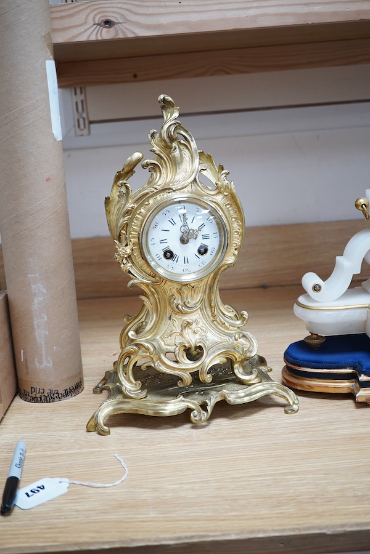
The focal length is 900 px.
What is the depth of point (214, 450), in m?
0.882
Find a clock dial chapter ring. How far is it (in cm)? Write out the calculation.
Location: (184, 239)
Opposite edges: (157, 272), (211, 204)
Size in pixels = √((211 − 157)² + (272 − 204)²) = 87 px
Real size ≈ 8.9 cm
Depth = focal length × real size ÷ size in pixels = 900 × 8.9 ÷ 87 = 92.1 cm
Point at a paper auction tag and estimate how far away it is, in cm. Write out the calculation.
Location: (56, 488)
Opposite edges: (15, 500), (127, 469)
Size in pixels = √((127 − 15)² + (500 − 469)²) = 116 px
Real size ≈ 10.7 cm
Depth = focal length × real size ÷ size in pixels = 900 × 10.7 ÷ 116 = 83.0 cm
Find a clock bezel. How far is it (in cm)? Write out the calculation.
Location: (201, 270)
Opposite edges: (161, 277), (211, 199)
Size in pixels = √((211 − 161)² + (277 − 199)²) = 93 px
Real size ≈ 9.4 cm
Depth = focal length × real size ÷ size in pixels = 900 × 9.4 ÷ 93 = 91.0 cm
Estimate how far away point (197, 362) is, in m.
0.940
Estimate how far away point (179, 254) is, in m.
0.918
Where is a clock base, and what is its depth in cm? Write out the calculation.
Location: (188, 394)
Opposite edges: (95, 411), (290, 389)
Size in pixels = √((290 − 95)² + (411 − 389)²) = 196 px
Real size ≈ 20.4 cm
Depth = focal length × real size ÷ size in pixels = 900 × 20.4 ÷ 196 = 93.7 cm
